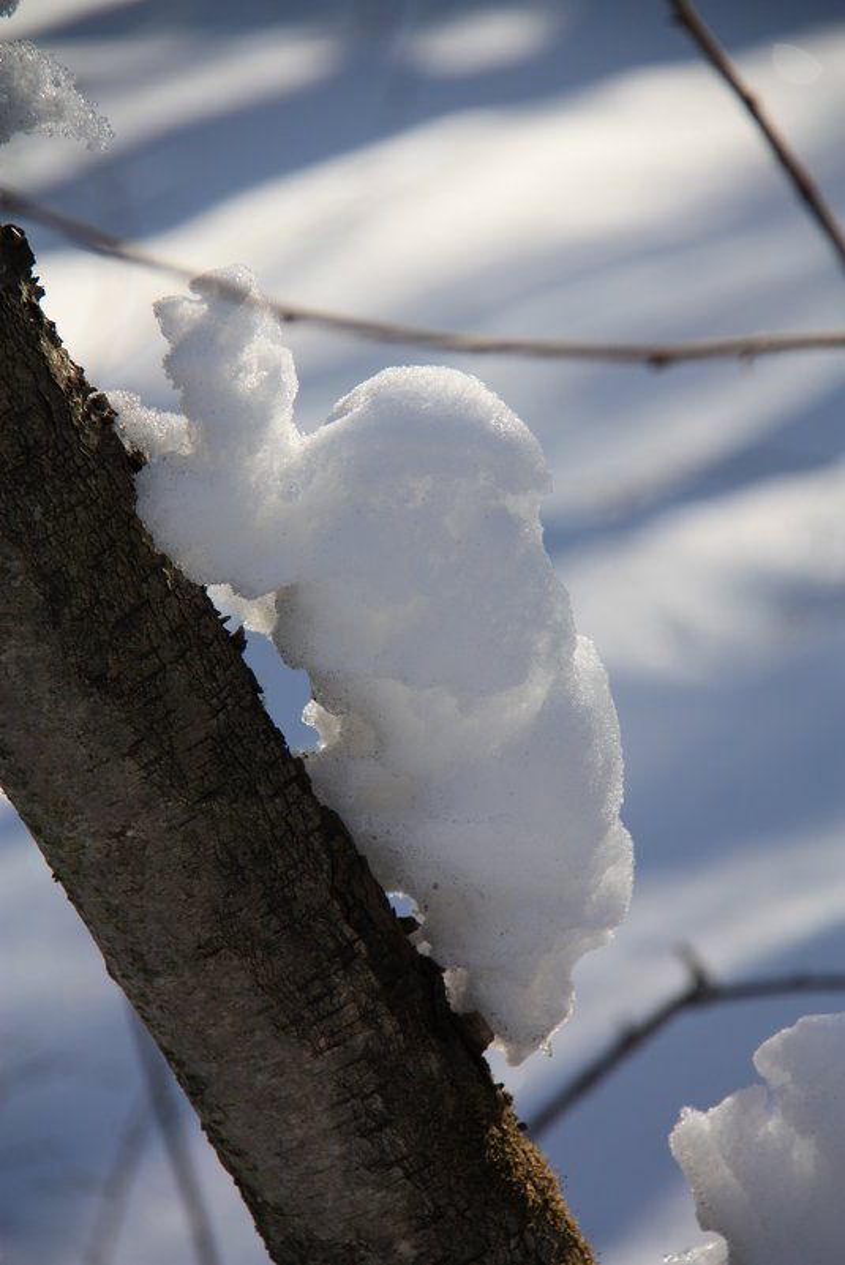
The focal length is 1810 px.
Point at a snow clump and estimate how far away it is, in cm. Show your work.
Location: (408, 637)
Edge pixels: (212, 277), (566, 1016)
Span in the image = sqrt((566 - 212)^2 + (1016 - 277)^2) = 819 px
True span: about 24.0 cm
Depth = focal length * true span / span in the image = 1810 * 24.0 / 819 = 53.0 cm
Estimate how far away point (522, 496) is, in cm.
53.4
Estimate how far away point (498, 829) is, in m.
0.542
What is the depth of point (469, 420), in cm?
53.2
